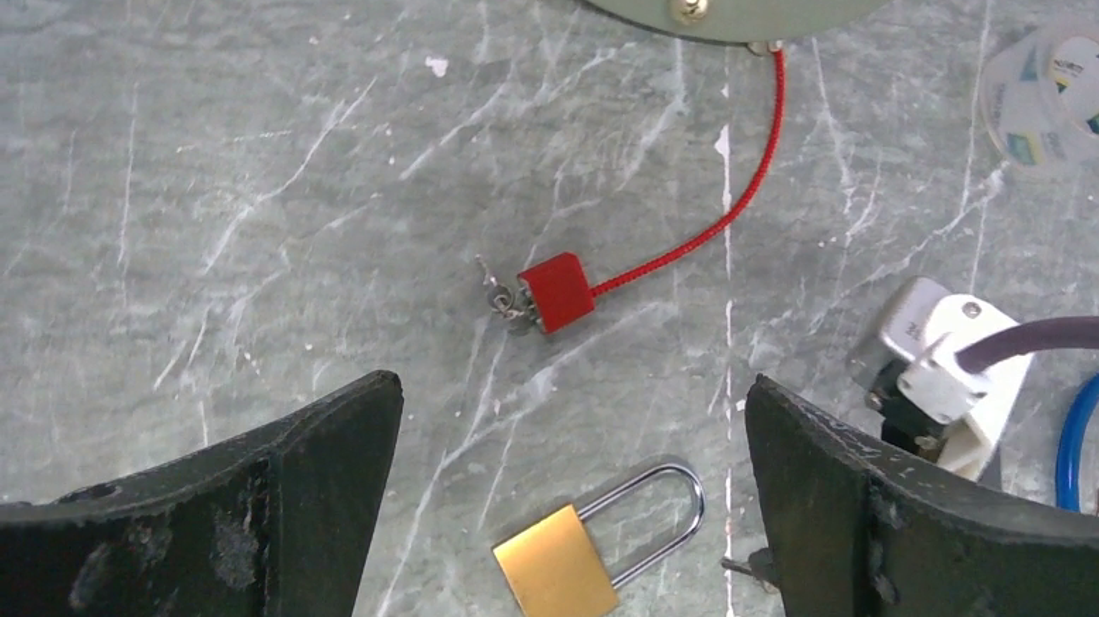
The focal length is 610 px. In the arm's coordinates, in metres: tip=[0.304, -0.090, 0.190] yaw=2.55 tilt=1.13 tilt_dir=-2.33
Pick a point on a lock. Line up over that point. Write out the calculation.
Lock: at (562, 585)
Where the gripper would land: (472, 416)
Error right in the picture ≈ 0.046 m
Error up in the picture ≈ -0.081 m
Picture right, in the arm's axes = (cos(yaw), sin(yaw)) = (cos(2.55), sin(2.55)) = (-0.830, 0.558)
Picture up, in the arm's axes = (-sin(yaw), cos(yaw)) = (-0.558, -0.830)
Move = error right × picture right + error up × picture up = 0.046 × (-0.830, 0.558) + (-0.081) × (-0.558, -0.830) = (0.007, 0.093) m
New position = tip + move = (0.304, -0.090) + (0.007, 0.093) = (0.311, 0.003) m
Distance to move = √(0.007² + 0.093²) = 0.093 m
Lined up before moving (within 0.02 m)? 0.093 ≥ 0.02, so no
